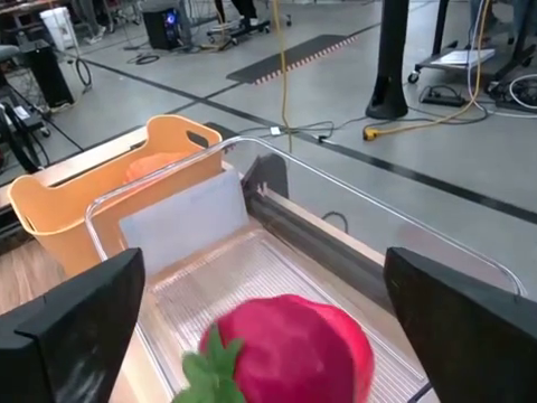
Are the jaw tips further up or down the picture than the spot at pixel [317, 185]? Down
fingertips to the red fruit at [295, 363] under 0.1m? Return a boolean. True
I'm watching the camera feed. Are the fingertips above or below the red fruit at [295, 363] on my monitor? Above
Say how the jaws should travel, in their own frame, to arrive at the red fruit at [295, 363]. 0.013m right / 0.046m down / 0.008m forward
